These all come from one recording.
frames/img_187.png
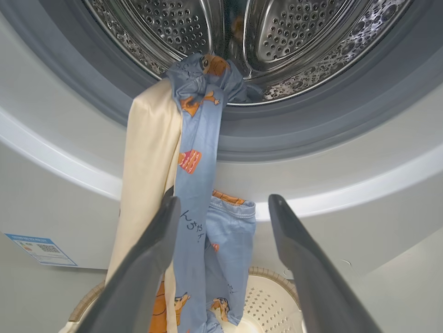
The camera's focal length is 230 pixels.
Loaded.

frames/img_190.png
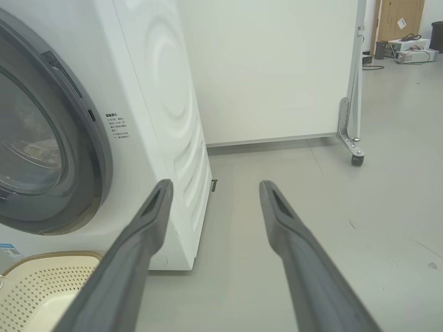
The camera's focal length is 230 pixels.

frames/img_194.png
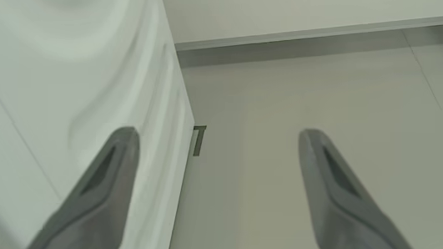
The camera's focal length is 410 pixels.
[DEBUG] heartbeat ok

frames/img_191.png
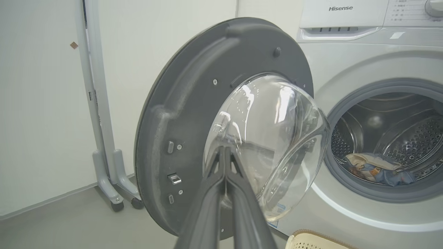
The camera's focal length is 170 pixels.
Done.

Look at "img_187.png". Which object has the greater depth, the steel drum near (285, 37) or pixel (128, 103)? The steel drum near (285, 37)
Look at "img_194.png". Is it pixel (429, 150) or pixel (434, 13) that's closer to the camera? Pixel (429, 150)
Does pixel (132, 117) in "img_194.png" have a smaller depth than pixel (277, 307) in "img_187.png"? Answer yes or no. No
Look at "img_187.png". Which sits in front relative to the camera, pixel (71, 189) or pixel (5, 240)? Pixel (71, 189)
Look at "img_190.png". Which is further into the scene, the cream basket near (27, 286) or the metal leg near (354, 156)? The metal leg
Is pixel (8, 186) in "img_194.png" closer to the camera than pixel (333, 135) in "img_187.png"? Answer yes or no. No
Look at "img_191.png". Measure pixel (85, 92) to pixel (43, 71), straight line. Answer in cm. 13.2 cm
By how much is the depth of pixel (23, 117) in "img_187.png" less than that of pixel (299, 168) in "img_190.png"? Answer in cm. 75.0 cm
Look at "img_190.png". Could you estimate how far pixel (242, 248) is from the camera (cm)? 64.2 cm
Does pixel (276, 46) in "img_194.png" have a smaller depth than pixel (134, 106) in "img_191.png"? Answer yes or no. No
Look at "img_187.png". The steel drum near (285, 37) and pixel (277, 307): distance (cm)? 44.9 cm
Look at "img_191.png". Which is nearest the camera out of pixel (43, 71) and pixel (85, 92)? Pixel (43, 71)
